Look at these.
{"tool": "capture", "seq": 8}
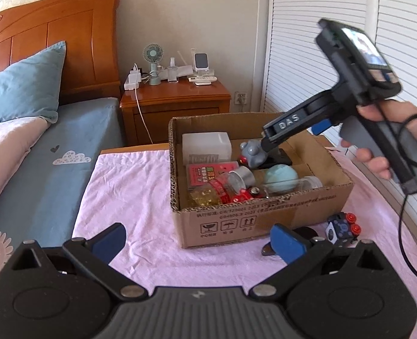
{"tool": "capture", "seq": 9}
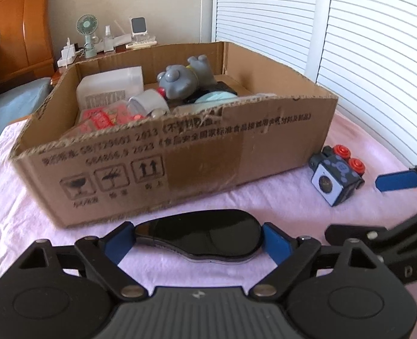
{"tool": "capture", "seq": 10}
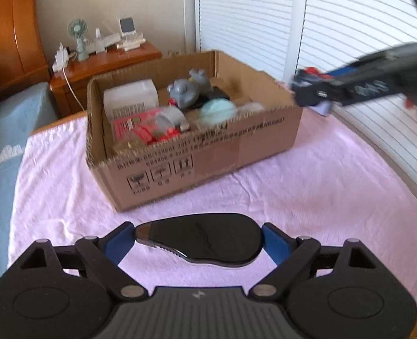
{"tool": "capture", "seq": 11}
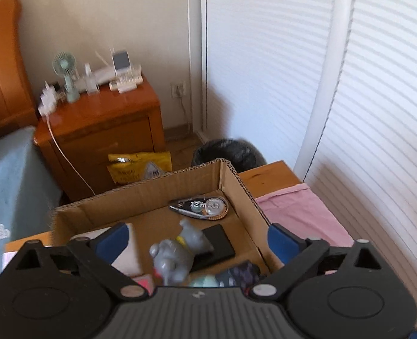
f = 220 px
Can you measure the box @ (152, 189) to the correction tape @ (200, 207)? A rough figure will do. about 72 mm
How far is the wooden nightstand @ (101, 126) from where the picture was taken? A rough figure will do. about 691 mm
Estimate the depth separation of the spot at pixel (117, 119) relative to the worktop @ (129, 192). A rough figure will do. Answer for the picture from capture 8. about 520 mm
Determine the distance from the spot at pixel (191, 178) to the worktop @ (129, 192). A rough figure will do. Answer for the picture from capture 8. about 110 mm
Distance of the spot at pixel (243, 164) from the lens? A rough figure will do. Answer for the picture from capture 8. about 375 mm
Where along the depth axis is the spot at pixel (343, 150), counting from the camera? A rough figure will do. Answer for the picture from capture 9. about 187 mm
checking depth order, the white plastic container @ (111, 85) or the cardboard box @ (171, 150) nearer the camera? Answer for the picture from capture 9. the cardboard box
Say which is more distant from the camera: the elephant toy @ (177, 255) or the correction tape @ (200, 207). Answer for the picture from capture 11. the correction tape
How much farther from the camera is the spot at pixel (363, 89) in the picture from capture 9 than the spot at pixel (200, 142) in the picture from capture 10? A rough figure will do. 196 mm
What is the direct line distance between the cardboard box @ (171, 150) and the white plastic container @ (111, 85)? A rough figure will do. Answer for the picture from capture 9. about 157 mm
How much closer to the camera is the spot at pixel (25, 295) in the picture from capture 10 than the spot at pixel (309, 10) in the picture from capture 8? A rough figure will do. 662 mm
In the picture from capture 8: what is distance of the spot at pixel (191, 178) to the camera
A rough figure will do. about 345 mm
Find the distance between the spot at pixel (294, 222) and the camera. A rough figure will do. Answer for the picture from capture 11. about 319 mm
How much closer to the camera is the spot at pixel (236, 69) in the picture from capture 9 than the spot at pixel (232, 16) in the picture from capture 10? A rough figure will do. 496 mm
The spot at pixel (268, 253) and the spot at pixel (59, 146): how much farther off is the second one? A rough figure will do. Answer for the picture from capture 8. about 357 mm
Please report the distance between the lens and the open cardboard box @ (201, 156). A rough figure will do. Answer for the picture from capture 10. about 228 mm
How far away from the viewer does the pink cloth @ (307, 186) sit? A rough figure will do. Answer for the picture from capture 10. about 260 mm
